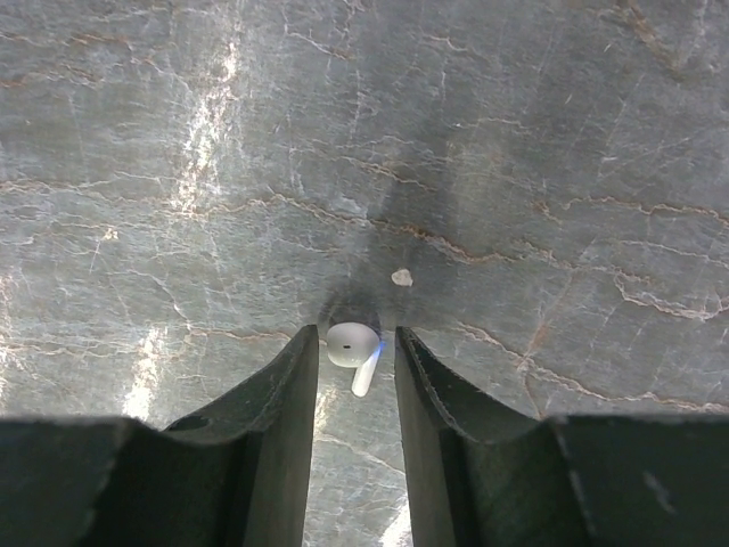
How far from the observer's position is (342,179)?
0.449 ft

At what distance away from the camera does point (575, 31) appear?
0.388 ft

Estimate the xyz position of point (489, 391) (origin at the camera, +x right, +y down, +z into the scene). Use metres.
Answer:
(0.048, 0.044, 0.167)

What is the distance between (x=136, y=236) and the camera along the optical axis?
0.147m

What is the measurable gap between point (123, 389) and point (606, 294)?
0.596 ft

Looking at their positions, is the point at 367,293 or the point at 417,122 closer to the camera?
the point at 417,122

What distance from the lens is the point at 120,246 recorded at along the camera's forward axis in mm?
148

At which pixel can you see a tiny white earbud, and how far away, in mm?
(351, 344), 148 mm

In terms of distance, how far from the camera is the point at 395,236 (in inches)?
5.66

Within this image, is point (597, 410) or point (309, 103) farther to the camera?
point (597, 410)

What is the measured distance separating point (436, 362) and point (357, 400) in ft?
0.230

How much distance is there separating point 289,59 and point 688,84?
111 mm

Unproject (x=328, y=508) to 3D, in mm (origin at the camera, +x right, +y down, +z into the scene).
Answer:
(-15, 104, 196)

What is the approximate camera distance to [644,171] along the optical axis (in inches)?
5.22

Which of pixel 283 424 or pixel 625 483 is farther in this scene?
pixel 283 424

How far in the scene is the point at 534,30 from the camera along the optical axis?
4.67 inches

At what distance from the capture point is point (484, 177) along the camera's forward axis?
0.135 m

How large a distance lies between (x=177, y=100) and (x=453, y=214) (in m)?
0.090
